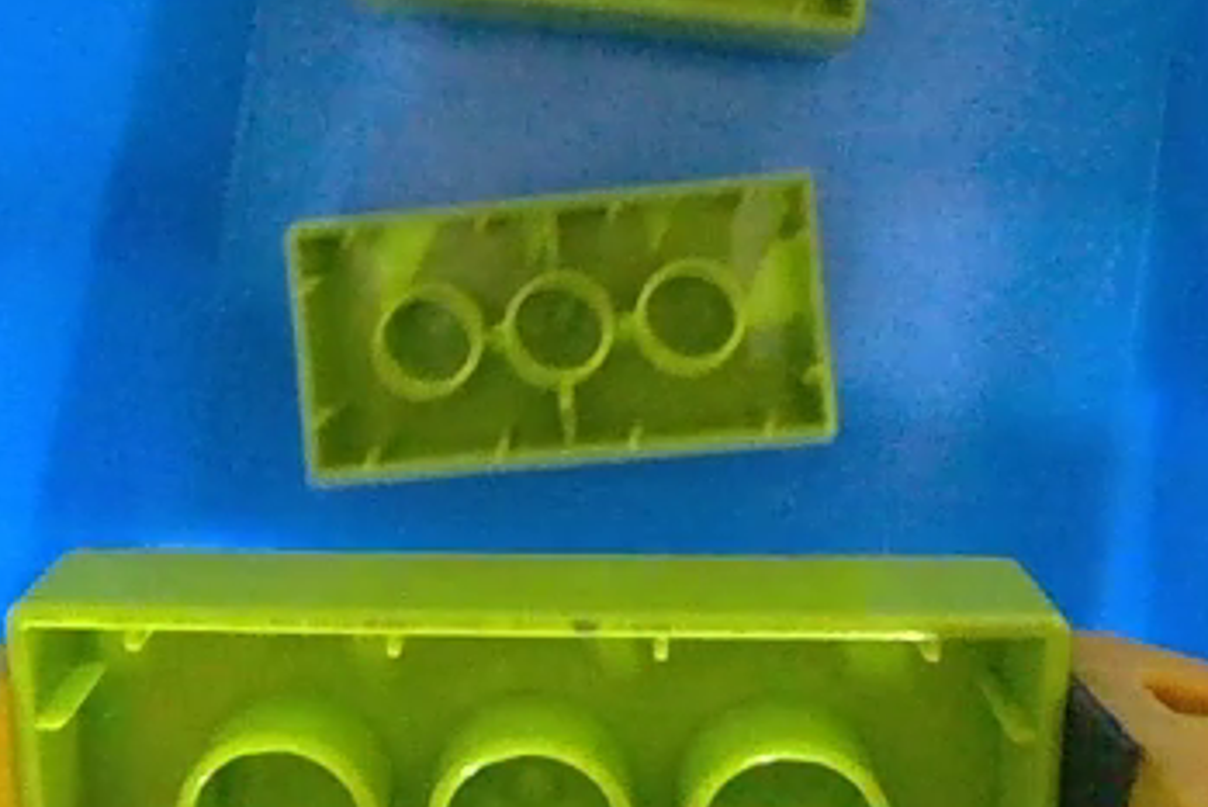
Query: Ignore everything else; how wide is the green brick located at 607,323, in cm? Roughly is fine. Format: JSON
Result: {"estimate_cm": 3}
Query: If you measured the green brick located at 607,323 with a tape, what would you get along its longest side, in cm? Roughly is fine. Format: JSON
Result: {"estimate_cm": 6}
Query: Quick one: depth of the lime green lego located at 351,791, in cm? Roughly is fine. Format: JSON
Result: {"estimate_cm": 9}
